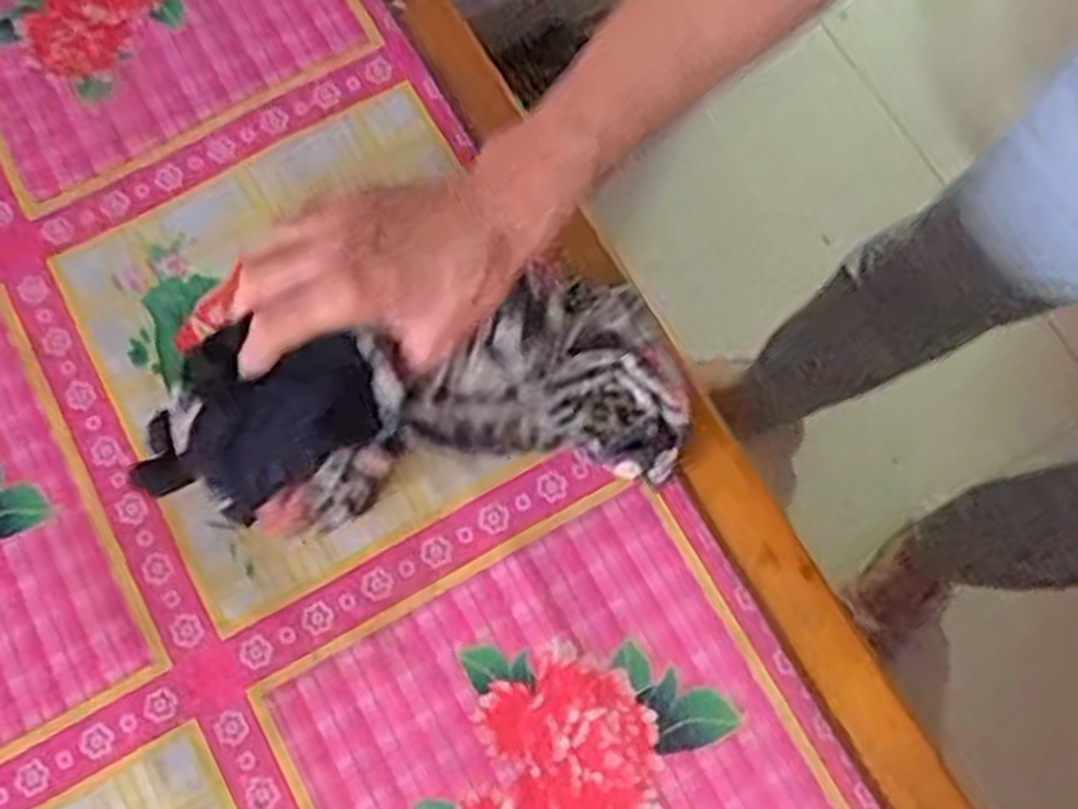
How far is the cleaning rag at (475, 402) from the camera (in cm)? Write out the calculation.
Opposite edges: (130, 469), (686, 391)
Actual span ≈ 27.2 cm
Apparent span = √((686 - 130)² + (469 - 391)²) = 561 px
Focal length ≈ 1030 px
Depth = focal length × actual span / apparent span = 1030 × 27.2 / 561 = 49.9 cm
